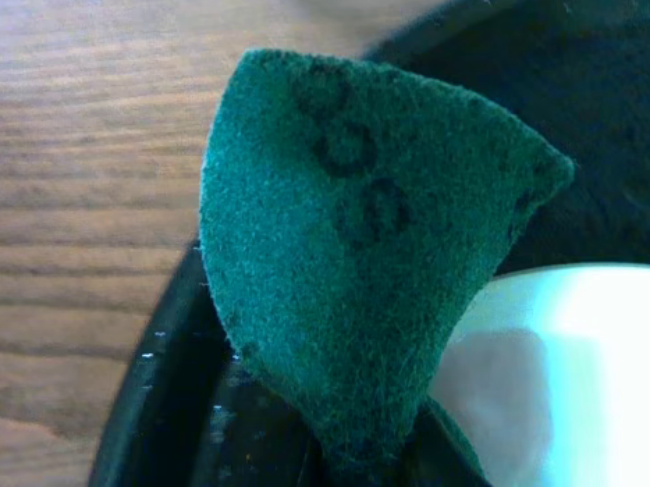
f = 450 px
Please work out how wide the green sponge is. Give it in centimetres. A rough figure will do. About 5cm, judging by the image.
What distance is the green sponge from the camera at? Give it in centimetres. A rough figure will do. About 7cm from the camera.
